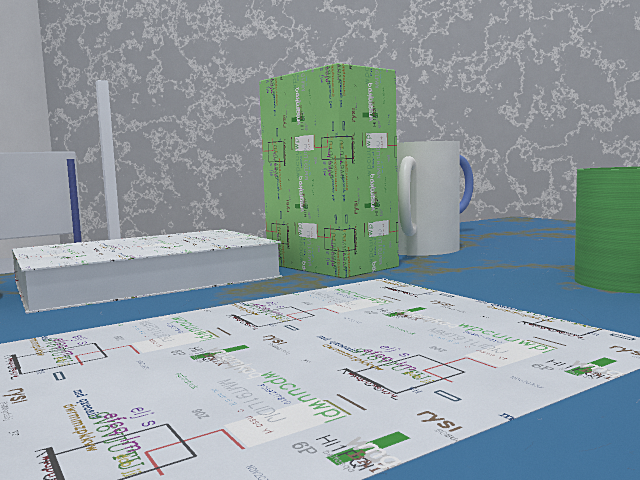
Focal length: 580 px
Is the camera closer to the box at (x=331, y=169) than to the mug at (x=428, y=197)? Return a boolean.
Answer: true
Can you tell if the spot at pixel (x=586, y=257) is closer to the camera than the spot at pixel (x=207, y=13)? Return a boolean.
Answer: true
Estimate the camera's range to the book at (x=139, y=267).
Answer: 39.0 centimeters or so.
